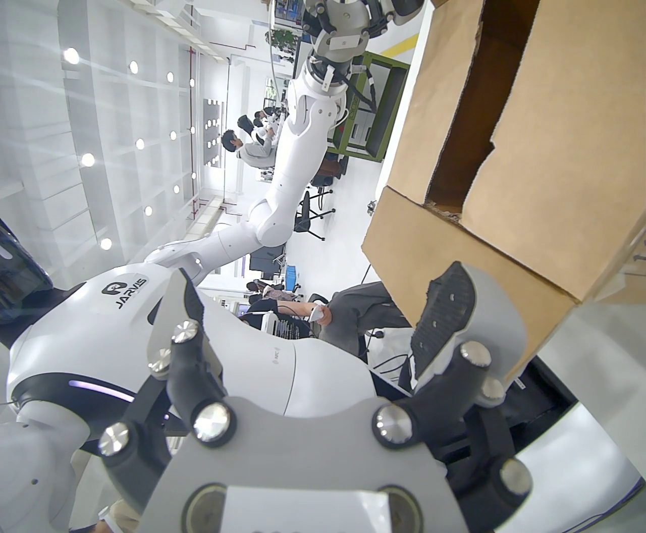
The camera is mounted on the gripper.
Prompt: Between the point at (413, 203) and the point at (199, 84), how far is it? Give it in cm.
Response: 756.1 cm.

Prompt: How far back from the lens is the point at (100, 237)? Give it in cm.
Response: 414.3 cm.

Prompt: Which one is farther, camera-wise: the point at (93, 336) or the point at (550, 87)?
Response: The point at (93, 336).

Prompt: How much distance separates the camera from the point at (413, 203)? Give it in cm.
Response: 31.0 cm.

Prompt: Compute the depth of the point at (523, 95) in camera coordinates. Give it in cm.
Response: 16.4 cm.

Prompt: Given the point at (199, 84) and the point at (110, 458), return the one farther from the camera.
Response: The point at (199, 84).

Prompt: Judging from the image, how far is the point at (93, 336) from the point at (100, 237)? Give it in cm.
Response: 527.6 cm.

